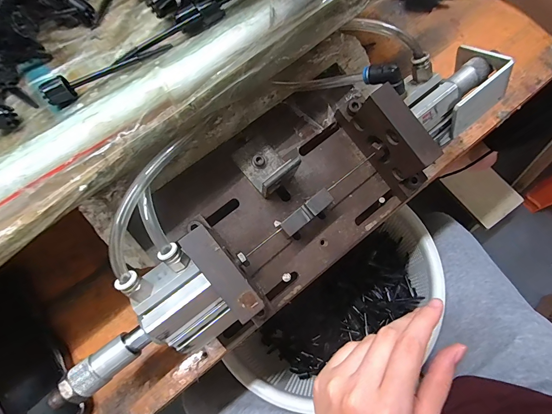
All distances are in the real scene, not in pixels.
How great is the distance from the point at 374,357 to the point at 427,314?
0.046 metres

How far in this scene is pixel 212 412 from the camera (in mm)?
432

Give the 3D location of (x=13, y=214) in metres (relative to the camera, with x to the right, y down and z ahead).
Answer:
(-0.153, 0.005, 0.206)

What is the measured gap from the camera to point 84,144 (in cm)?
20.9

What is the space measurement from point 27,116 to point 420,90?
289mm

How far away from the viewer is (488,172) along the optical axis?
84.6cm

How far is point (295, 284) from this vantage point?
11.22 inches

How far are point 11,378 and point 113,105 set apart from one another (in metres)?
0.414

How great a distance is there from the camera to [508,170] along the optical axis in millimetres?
1012

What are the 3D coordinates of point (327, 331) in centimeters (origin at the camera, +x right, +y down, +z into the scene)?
(8.2, 19.2, 47.4)

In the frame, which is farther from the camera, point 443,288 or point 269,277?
point 443,288

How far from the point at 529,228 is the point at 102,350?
3.989 feet

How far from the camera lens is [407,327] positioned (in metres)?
0.198

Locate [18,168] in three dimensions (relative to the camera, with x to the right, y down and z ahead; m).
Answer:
(-0.146, -0.021, 0.203)

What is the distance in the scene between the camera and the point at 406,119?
0.238 metres

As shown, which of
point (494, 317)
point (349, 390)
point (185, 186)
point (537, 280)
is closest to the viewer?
point (349, 390)

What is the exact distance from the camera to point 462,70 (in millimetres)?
285

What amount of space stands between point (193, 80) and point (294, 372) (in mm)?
463

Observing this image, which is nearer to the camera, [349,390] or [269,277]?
[349,390]

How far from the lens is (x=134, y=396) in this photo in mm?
287

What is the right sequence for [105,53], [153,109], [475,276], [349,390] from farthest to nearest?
1. [475,276]
2. [105,53]
3. [153,109]
4. [349,390]

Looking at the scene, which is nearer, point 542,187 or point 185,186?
point 185,186

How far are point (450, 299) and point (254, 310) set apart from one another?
0.350 metres
